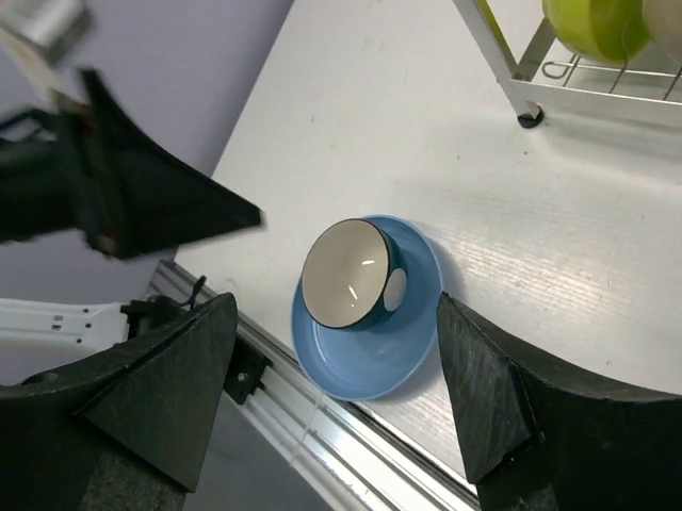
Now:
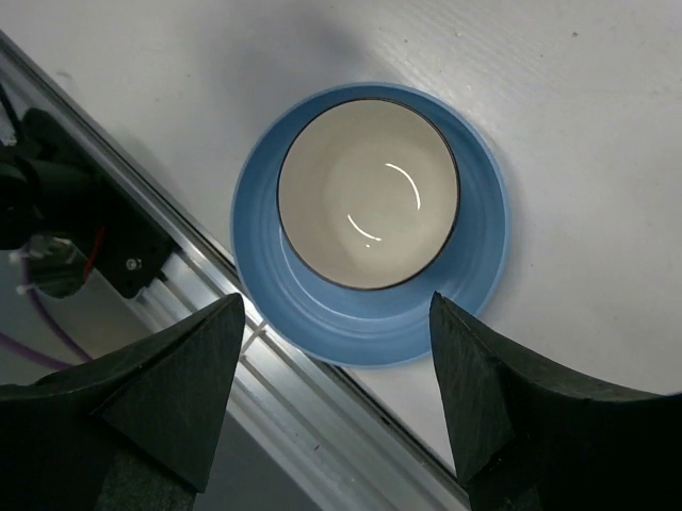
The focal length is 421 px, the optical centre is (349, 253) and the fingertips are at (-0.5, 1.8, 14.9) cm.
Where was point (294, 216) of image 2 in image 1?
[315, 298]
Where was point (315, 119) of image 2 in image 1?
[319, 240]
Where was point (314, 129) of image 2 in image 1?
[321, 246]
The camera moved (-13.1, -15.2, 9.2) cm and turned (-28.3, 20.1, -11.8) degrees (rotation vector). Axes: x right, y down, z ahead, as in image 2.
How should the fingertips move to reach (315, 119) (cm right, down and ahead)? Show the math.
Same point in image 1: (319, 240)
Lens distortion: small
Corrected for the turn = (319, 240) rotated by (28.3, -20.1, 11.8) degrees = (169, -32)
Disparity in y = -32 − 119 = -151 px
Pixels from centre = -32 − 253 = -285 px
Depth = (focal length × move down − pixels from centre × move ahead) ÷ disparity = (421 × (-15.2) − (-285) × 9.2) ÷ (-151) = (-6399.2 − (-2622)) ÷ (-151) = -3777.2 ÷ (-151) = 25.0 cm
Right of the camera = (x − centre x) × depth ÷ focal length = (315 − 349) × 25.0 ÷ 421 = -2.0 cm
Down from the camera = (y − centre y) × depth ÷ focal length = (119 − 253) × 25.0 ÷ 421 = -8.0 cm
Offset = (right, down, depth) − fingertips = (-2.0, -8.0, 25.0) − (-0.5, 1.8, 14.9) = (-1.5, -9.8, 10.1) cm
Between the fingers? no
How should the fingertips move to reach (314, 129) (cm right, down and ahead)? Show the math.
Same point in image 1: (321, 246)
Lens distortion: small
Corrected for the turn = (321, 246) rotated by (28.3, -20.1, 11.8) degrees = (171, -23)
Disparity in y = -23 − 129 = -152 px
Pixels from centre = -23 − 253 = -276 px
Depth = (focal length × move down − pixels from centre × move ahead) ÷ disparity = (421 × (-15.2) − (-276) × 9.2) ÷ (-152) = (-6399.2 − (-2539.2)) ÷ (-152) = -3860 ÷ (-152) = 25.4 cm
Right of the camera = (x − centre x) × depth ÷ focal length = (314 − 349) × 25.4 ÷ 421 = -2.1 cm
Down from the camera = (y − centre y) × depth ÷ focal length = (129 − 253) × 25.4 ÷ 421 = -7.5 cm
Offset = (right, down, depth) − fingertips = (-2.1, -7.5, 25.4) − (-0.5, 1.8, 14.9) = (-1.6, -9.3, 10.5) cm
Between the fingers? no
